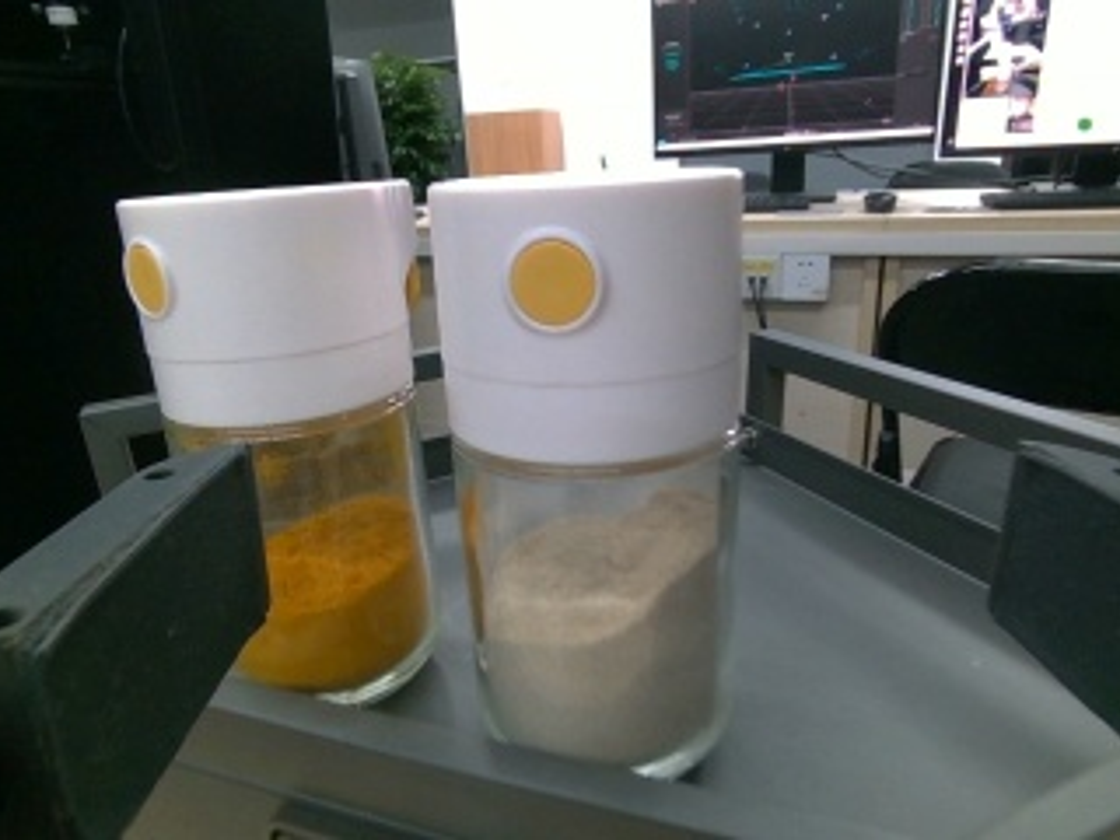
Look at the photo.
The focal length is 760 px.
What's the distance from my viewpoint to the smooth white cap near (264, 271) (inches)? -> Roughly 6.7 in from the viewpoint.
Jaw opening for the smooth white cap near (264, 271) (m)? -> 0.060 m, roughly.
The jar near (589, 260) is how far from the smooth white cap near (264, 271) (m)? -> That's roughly 0.079 m.
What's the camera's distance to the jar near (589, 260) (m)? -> Roughly 0.136 m.
